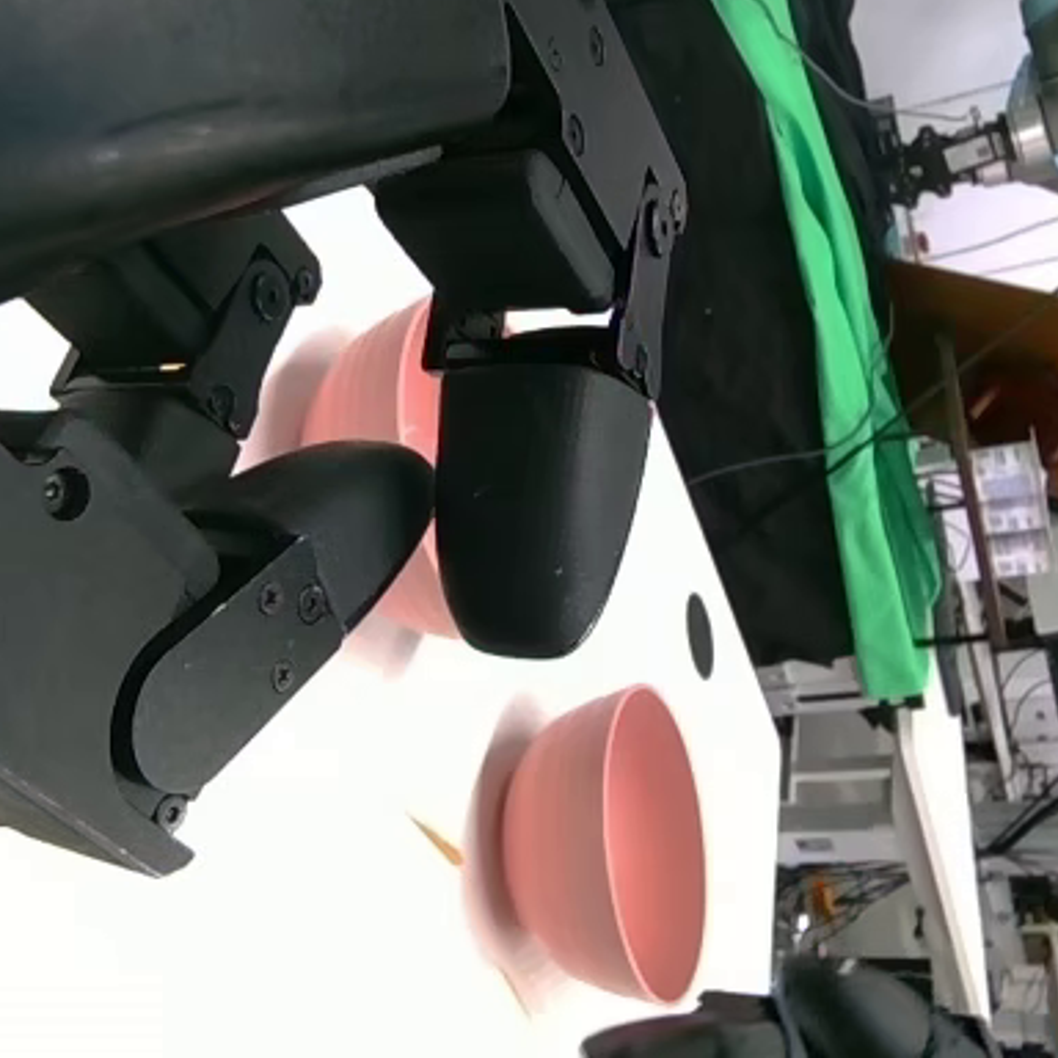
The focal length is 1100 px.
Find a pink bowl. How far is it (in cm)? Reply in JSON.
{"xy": [574, 844], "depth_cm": 38.4}
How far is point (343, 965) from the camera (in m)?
0.32
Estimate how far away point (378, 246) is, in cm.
43.8
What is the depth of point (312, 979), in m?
0.31
